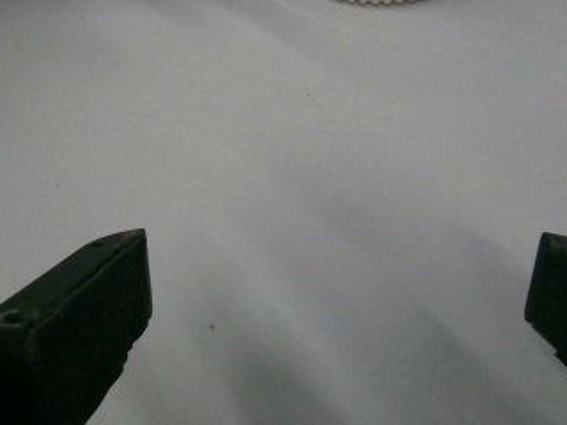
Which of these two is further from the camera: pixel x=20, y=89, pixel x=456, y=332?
pixel x=20, y=89
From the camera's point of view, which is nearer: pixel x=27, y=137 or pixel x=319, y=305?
pixel x=319, y=305
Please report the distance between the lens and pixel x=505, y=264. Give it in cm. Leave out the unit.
12.3
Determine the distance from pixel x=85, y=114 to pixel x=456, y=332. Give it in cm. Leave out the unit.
19.0
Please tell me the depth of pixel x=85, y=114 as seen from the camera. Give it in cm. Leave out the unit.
19.4
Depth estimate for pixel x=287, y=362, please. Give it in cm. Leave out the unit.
11.4
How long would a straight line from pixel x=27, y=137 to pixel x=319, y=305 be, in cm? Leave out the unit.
16.4
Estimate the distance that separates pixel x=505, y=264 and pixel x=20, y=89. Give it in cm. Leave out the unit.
24.8
